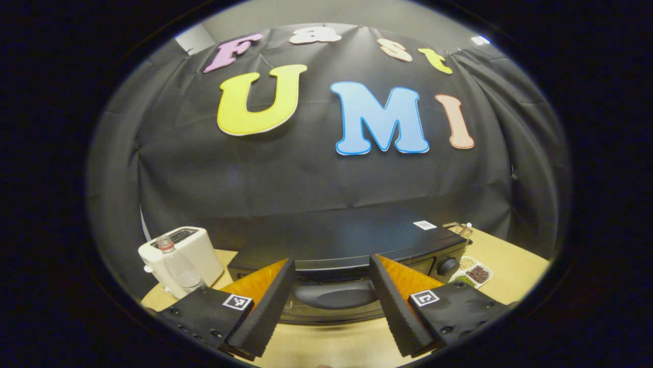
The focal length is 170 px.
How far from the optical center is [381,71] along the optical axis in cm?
49.8

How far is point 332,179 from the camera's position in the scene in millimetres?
479

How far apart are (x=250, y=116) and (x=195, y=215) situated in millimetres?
455

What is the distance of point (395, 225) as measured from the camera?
0.879 ft

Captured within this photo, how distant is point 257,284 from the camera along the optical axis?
9.0 cm

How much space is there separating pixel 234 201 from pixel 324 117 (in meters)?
0.420

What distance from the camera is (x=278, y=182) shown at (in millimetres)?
473

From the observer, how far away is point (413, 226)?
0.250 m

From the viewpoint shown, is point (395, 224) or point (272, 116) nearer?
point (395, 224)

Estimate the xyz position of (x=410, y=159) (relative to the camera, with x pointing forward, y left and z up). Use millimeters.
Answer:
(492, -282, 103)

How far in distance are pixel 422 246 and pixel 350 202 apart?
0.315 m

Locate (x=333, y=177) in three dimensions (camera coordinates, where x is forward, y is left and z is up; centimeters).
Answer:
(47.9, -2.0, 3.2)

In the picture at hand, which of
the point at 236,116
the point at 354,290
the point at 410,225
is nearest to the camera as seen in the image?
the point at 354,290

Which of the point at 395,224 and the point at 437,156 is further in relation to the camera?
the point at 437,156

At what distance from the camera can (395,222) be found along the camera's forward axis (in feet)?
0.941

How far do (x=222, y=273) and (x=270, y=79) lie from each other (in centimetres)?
75.8

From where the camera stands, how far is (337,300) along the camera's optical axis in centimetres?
12.7

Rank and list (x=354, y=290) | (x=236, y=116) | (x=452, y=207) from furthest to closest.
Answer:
(x=452, y=207), (x=236, y=116), (x=354, y=290)

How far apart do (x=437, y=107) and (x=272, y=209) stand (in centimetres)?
80.0

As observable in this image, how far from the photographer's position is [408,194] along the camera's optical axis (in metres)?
0.496

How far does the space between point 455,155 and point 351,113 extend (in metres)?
0.470

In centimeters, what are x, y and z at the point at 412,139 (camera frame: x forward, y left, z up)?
(49.1, -29.9, 18.7)
